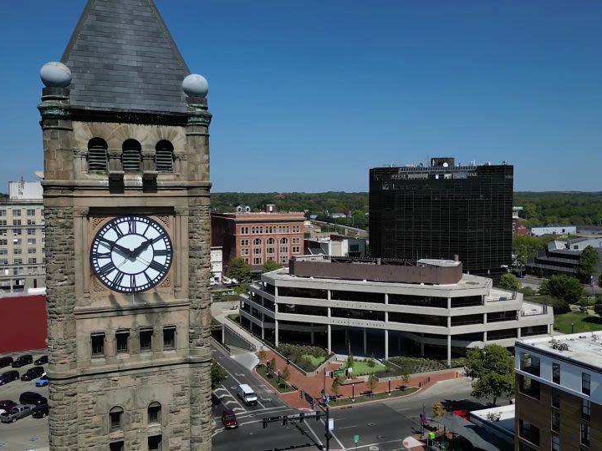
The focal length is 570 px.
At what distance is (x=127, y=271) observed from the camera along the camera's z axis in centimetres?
2378

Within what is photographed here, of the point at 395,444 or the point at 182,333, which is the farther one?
the point at 395,444

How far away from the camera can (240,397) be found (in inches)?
2859

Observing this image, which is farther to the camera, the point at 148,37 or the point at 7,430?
the point at 7,430

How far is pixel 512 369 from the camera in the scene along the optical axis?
225 feet

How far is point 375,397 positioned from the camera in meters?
73.6

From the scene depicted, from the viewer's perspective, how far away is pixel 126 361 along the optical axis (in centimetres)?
2345

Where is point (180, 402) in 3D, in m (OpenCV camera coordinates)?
(-5.12, 7.52, 24.18)

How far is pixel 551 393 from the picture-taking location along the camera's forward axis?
48257mm

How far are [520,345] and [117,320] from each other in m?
39.4

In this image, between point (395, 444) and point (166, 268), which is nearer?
point (166, 268)

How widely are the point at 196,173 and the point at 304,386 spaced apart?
5866 centimetres

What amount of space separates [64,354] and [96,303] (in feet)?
7.49

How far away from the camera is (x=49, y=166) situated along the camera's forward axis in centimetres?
2208

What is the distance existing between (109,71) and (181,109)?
3.19 m

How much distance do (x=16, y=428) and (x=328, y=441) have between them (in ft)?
112

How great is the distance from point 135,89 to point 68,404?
12940 millimetres

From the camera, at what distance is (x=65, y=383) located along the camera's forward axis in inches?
884

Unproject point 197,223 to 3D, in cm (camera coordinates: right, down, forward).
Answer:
(-444, -9, 2453)

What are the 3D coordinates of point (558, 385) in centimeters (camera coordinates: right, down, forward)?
(2103, 1307, 4717)

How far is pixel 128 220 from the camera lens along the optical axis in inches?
935
